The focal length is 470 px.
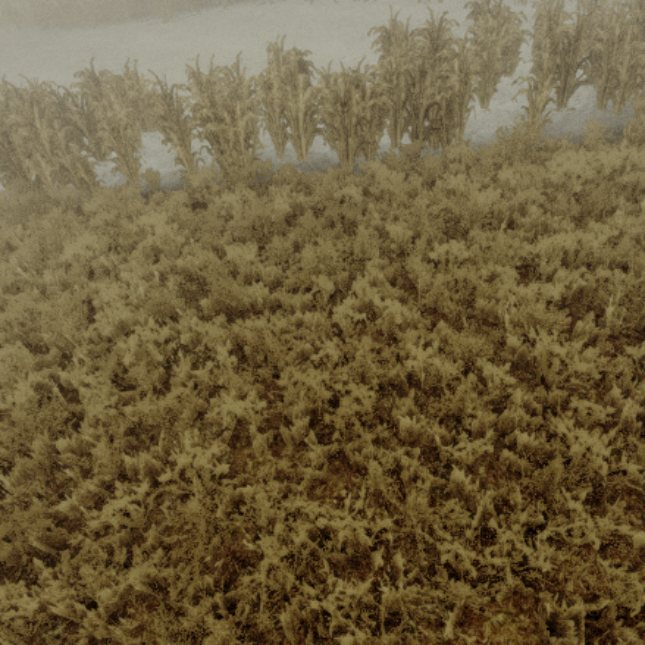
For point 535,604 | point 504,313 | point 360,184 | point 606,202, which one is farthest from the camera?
point 360,184

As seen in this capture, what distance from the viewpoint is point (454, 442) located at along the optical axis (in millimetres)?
4862

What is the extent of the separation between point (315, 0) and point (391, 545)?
24.2 meters

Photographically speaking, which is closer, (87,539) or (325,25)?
(87,539)

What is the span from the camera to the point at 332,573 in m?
3.99

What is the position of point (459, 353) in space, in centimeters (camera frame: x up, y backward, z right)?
(-33, -552, 157)

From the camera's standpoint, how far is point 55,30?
23888mm

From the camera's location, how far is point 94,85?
11.6 metres

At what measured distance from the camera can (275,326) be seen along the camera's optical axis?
6082 mm

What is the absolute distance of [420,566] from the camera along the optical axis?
13.8ft

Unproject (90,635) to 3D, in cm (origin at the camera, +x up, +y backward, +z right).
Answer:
(-256, -400, -192)

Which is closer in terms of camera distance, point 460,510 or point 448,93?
point 460,510

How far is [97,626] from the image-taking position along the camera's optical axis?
4.07 meters

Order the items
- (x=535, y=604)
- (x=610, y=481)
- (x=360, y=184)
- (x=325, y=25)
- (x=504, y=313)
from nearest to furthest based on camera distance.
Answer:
(x=535, y=604), (x=610, y=481), (x=504, y=313), (x=360, y=184), (x=325, y=25)

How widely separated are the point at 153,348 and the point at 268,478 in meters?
2.24

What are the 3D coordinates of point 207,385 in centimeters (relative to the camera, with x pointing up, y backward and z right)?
(-74, -567, -139)

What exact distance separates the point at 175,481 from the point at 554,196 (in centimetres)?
684

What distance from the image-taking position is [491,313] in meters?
5.96

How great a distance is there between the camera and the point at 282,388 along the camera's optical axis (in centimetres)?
567

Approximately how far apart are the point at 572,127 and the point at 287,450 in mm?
8836

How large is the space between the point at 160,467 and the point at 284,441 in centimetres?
129

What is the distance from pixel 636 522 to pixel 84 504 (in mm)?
5161

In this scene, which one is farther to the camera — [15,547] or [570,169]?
[570,169]
